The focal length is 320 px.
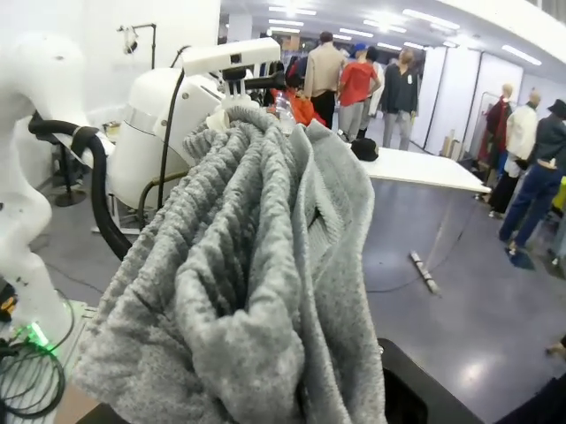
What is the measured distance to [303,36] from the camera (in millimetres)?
5326

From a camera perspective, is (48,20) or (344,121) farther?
(344,121)

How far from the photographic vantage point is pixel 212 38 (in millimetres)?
3330

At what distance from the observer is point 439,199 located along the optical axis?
3597 mm

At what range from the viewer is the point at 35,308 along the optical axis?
62.3 centimetres

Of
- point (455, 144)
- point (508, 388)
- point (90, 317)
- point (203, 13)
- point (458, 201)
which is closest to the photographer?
point (90, 317)

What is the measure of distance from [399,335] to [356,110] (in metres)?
2.760

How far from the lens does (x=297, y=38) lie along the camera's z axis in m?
5.322

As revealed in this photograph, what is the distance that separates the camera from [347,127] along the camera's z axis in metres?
3.684

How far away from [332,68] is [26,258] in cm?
378.2

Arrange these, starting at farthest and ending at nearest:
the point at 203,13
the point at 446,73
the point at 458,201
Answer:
1. the point at 446,73
2. the point at 458,201
3. the point at 203,13

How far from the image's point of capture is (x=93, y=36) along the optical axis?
271.2 cm

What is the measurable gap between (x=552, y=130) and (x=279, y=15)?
4938 millimetres

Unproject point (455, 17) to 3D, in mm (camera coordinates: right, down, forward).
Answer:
(2497, -2971, 3471)

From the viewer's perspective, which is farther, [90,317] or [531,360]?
[531,360]

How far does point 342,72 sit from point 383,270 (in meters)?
2.424

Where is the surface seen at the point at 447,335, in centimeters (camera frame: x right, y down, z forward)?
(103.4, 71.0, 174.7)

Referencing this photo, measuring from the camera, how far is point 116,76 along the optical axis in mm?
2964

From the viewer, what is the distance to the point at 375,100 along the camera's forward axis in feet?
12.401

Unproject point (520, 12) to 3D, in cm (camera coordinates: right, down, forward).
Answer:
(319.5, -282.6, 273.7)

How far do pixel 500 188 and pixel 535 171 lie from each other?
89.6 centimetres

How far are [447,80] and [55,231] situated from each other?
6002 millimetres

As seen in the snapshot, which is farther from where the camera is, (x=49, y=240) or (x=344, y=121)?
(x=344, y=121)
